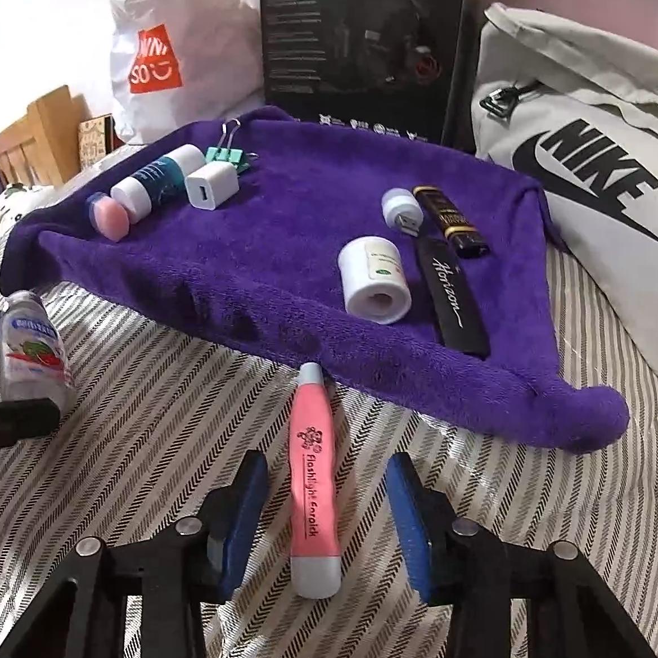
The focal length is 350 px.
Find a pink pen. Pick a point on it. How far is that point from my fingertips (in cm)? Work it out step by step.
Where the fingertips would meet: pixel (330, 468), depth ≈ 12.9 cm
Pink pen: pixel (314, 474), depth ≈ 11.4 cm
Ahead = object depth - fingertip depth = 11.4 - 12.9 = -1.5 cm
Right of the fingertips ≈ -0.6 cm
Down from the fingertips ≈ -0.2 cm
Straight-line distance = √(ahead² + right² + down²) = √((-1.5)² + (-0.6)² + (-0.2)²) = 1.6 cm
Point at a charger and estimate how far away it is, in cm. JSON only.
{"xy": [210, 185], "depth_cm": 20.2}
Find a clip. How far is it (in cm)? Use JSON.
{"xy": [226, 154], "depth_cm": 24.0}
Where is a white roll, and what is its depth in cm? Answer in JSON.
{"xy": [374, 278], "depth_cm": 13.7}
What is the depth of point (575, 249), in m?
0.191
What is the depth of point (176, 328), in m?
0.162
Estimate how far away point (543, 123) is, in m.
0.170
